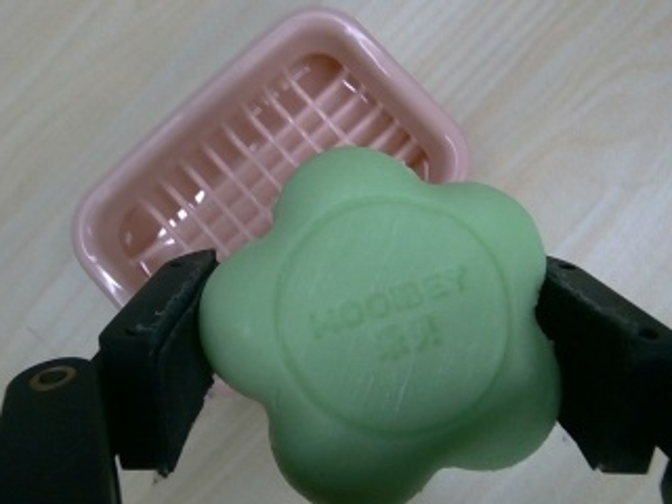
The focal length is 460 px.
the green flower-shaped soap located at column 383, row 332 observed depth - 2.8 in.
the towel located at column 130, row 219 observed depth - Not in frame.
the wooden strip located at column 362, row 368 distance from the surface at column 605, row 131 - No wooden strip in view.
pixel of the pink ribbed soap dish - column 227, row 177
